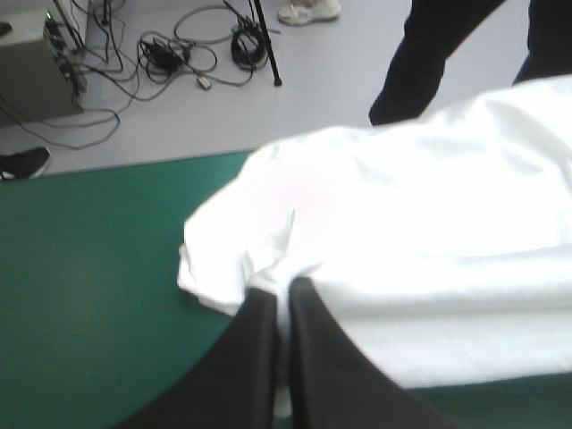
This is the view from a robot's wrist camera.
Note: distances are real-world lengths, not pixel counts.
How far is pixel (325, 23) located from pixel (323, 399)?

86.4 in

What is the distance between the camera and pixel (182, 75)?

76.3 in

If you measured straight from pixel (48, 364) to pixel (421, 18) with a ruler, what would you get?

36.2 in

Estimate the true distance between pixel (355, 385) and pixel (182, 75).

78.6 in

How much more distant from the viewpoint is pixel (48, 364) than pixel (323, 399)?

10.5 in

Quick sanity check: pixel (355, 385) more than 2 in out from the camera?

yes

Pixel (50, 60) or pixel (325, 23): which one is farther away from the camera?

pixel (325, 23)

What's the depth to pixel (421, 18)?

37.3 in

